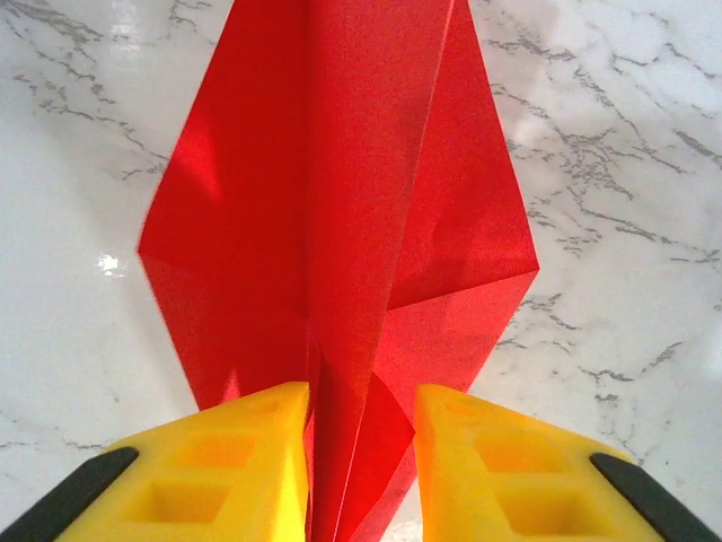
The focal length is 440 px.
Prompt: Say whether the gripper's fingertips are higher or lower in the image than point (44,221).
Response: In the image, the gripper's fingertips appear lower than point (44,221).

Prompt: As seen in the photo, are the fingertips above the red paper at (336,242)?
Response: No.

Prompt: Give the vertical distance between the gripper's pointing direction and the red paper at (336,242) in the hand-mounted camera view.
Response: Shift 2.6 centimetres up to line up.

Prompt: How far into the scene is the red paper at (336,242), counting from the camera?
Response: Looks like 10.7 centimetres.

